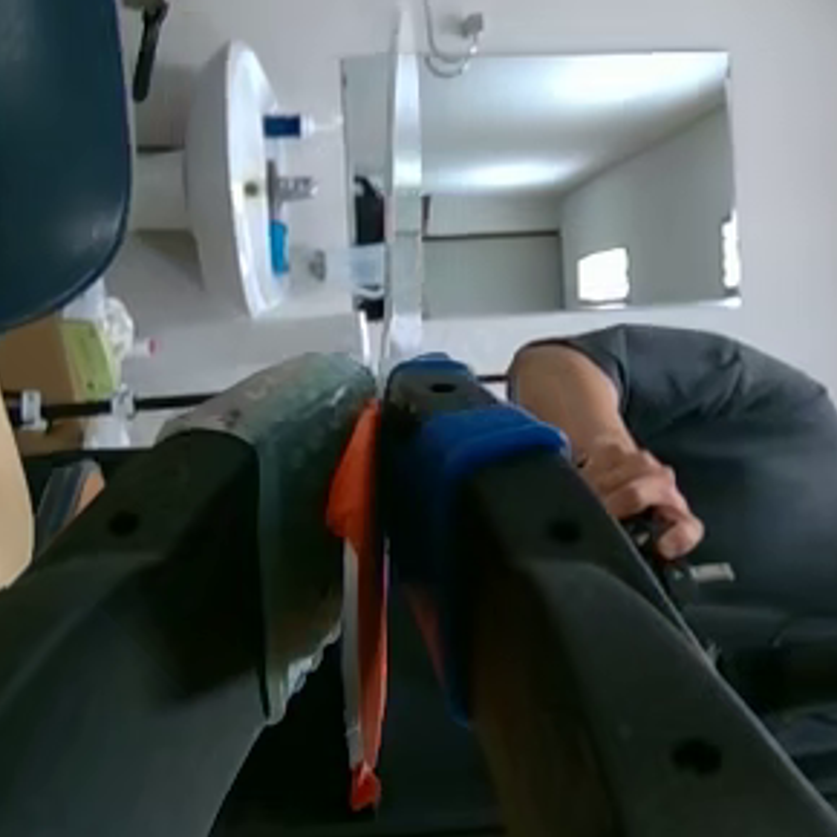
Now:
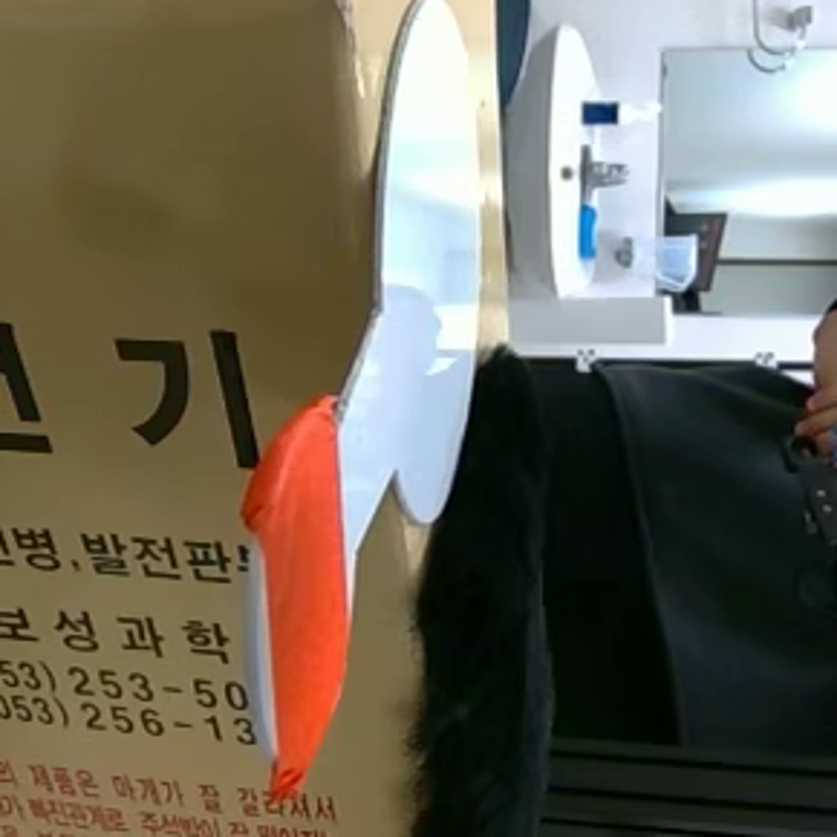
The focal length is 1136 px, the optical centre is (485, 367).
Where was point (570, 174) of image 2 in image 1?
[255, 190]
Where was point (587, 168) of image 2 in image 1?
[273, 183]
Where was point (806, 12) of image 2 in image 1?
[477, 20]
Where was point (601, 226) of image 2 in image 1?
[292, 240]
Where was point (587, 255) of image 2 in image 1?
[280, 270]
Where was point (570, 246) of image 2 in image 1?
[261, 263]
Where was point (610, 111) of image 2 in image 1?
[292, 123]
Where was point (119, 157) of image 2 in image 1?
out of view
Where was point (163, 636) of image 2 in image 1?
out of view
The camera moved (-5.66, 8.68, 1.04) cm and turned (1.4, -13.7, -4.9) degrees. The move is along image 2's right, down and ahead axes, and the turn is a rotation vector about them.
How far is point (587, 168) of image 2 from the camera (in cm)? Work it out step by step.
Same point in image 1: (273, 183)
Lens distortion: small
Without the rotation = (273, 183) rotated by (-1.4, 13.7, 4.9) degrees = (562, 208)
Parallax in y = 208 − 168 = 40 px
Pixels from centre = 208 − 367 = -159 px
Depth = (focal length × move down − pixels from centre × move ahead) ÷ parallax = (1136 × 8.68 − (-159) × 1.04) ÷ 40 = (9860.48 − (-165.36)) ÷ 40 = 10025.84 ÷ 40 = 250.6 cm
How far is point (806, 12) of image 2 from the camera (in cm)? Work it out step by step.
Same point in image 1: (477, 20)
Lens distortion: small
Without the rotation = (477, 20) rotated by (-1.4, 13.7, 4.9) degrees = (782, 53)
Parallax in y = 53 − 12 = 41 px
Pixels from centre = 53 − 367 = -314 px
Depth = (focal length × move down − pixels from centre × move ahead) ÷ parallax = (1136 × 8.68 − (-314) × 1.04) ÷ 41 = (9860.48 − (-326.56)) ÷ 41 = 10187.04 ÷ 41 = 248.5 cm
